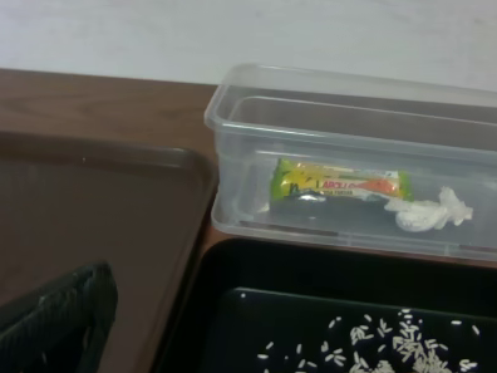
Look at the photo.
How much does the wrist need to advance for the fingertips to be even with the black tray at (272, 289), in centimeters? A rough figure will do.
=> About 15 cm
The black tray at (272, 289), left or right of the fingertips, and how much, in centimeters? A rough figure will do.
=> Left: 3 cm
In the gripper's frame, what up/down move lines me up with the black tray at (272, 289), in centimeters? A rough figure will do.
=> Down: 14 cm
